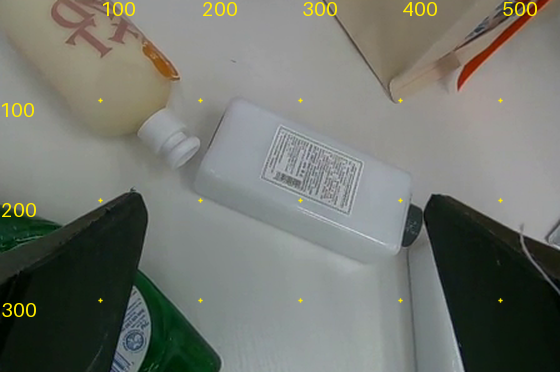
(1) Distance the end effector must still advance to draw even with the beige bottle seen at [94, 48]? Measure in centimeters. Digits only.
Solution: 17.7
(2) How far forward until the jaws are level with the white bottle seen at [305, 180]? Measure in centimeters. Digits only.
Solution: 13.6
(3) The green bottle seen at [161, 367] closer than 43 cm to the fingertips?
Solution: Yes.
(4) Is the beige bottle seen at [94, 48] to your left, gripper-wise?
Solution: Yes.
